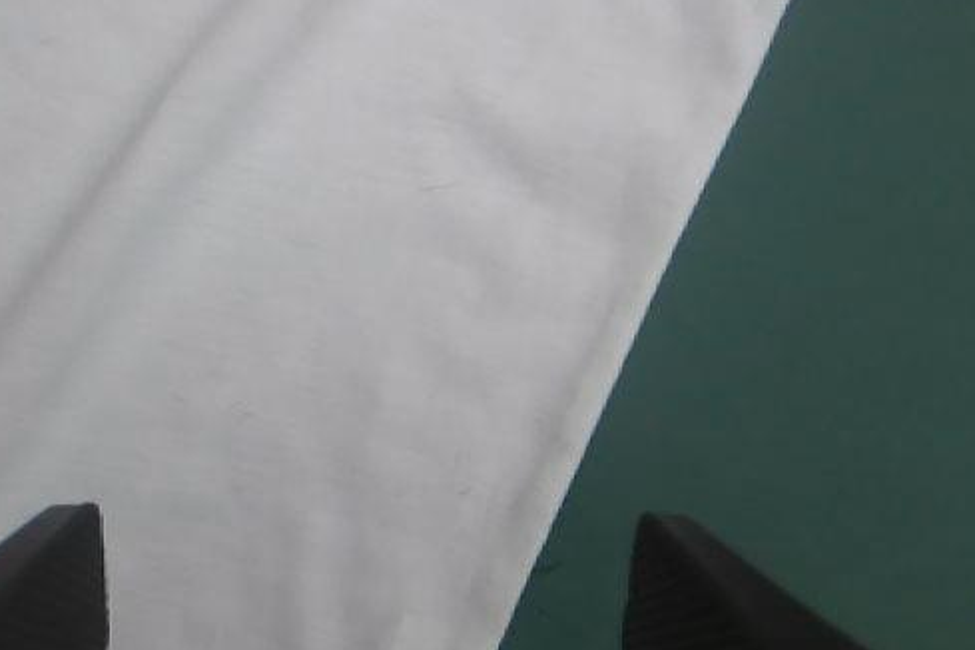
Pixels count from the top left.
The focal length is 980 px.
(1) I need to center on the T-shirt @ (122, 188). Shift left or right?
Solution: Left
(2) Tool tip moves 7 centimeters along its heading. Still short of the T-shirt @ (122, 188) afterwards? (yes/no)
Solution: Yes
